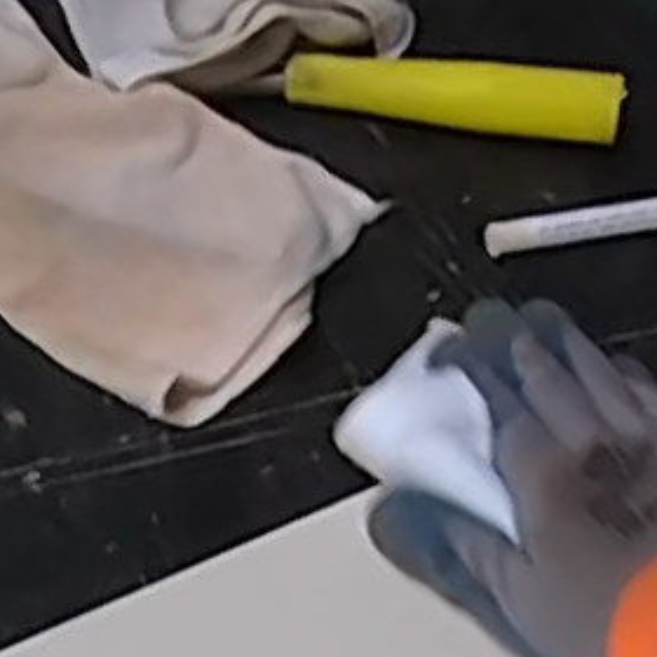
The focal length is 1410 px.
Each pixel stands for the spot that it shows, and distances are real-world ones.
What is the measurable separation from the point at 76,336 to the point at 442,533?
16.7 cm

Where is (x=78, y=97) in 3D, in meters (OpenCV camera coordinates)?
(-0.107, -0.099, 0.601)

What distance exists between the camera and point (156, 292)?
1.714 ft

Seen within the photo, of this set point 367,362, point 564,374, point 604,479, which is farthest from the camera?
point 367,362

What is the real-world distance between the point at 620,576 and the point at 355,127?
27.2cm

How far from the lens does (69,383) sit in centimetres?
51.2

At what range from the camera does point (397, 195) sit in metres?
0.589

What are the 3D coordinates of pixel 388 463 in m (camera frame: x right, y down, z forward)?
(0.019, 0.043, 0.446)

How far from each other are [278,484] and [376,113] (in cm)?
19.5

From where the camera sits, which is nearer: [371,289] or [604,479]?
[604,479]

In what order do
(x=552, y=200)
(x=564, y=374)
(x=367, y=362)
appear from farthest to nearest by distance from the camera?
(x=552, y=200) → (x=367, y=362) → (x=564, y=374)

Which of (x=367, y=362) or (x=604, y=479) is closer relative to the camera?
(x=604, y=479)

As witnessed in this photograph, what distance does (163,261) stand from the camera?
52.7 cm

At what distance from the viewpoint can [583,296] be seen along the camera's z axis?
553 mm

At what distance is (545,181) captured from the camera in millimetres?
596

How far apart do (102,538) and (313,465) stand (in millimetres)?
79

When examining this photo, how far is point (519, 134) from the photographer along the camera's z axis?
0.603m

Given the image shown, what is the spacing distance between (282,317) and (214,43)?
0.459ft

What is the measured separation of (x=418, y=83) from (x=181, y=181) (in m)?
0.113

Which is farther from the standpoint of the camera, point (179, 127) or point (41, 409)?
point (179, 127)

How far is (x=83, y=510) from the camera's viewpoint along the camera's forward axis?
481 millimetres

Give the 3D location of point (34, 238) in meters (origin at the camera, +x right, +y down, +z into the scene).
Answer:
(-0.113, -0.035, 0.537)

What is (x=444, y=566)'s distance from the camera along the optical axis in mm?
425
